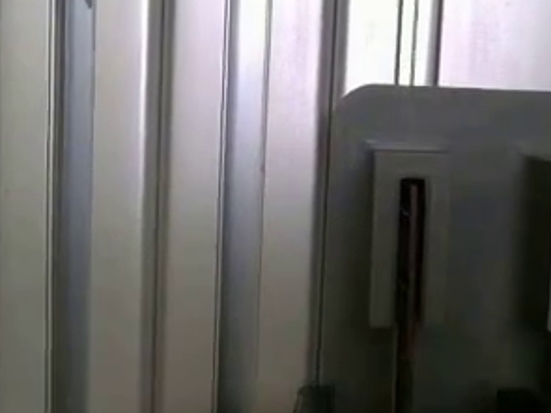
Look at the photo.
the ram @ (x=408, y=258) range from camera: 0.145 metres
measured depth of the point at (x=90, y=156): 0.179 metres
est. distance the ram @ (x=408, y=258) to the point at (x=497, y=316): 0.033 metres
